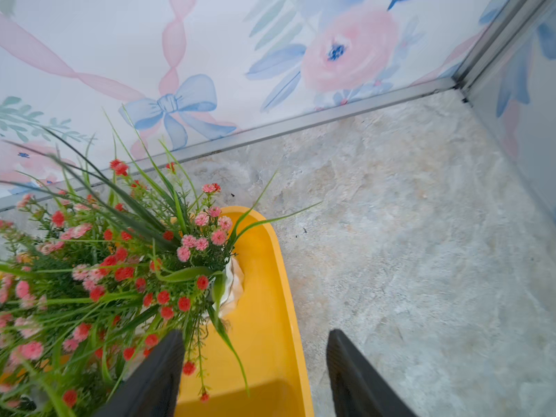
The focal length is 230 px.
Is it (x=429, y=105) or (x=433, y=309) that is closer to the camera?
(x=433, y=309)

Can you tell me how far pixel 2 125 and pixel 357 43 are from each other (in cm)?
44.8

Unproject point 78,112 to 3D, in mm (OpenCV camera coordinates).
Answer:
(-247, -111, 268)

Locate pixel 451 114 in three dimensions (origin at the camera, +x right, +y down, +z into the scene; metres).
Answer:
(0.291, -0.148, 0.423)

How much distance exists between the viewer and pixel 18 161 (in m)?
0.295

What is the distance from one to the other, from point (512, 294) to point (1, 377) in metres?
0.515

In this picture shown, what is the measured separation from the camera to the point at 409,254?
33.0 cm

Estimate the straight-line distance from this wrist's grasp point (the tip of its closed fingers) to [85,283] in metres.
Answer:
0.140

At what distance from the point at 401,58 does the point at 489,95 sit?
0.191m

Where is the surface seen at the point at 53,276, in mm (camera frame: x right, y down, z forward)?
(-168, 47, 160)

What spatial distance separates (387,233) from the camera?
1.119 ft

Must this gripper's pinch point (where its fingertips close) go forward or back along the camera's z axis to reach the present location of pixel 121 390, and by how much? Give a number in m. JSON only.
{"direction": "back", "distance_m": 0.041}

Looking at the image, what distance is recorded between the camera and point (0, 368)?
0.150 m

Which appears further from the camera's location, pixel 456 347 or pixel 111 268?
pixel 456 347

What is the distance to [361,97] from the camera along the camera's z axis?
1.261 ft

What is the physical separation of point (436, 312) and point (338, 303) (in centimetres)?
11.8

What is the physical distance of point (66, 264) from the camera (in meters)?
0.165

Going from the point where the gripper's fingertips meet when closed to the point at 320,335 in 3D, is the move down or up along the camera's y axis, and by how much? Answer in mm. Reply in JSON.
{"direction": "down", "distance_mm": 95}

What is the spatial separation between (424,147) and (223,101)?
1.058 ft

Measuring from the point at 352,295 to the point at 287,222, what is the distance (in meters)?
0.124

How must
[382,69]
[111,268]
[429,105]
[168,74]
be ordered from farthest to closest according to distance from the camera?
[429,105], [382,69], [168,74], [111,268]

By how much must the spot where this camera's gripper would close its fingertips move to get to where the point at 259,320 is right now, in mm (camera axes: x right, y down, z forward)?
(-17, 81, 200)

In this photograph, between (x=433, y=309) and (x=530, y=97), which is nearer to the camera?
(x=433, y=309)

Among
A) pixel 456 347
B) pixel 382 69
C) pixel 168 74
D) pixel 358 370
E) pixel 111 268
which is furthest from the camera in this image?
pixel 382 69

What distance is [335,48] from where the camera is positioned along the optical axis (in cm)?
30.8

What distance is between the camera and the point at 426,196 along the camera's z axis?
36.3 cm

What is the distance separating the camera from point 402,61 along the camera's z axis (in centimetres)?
35.4
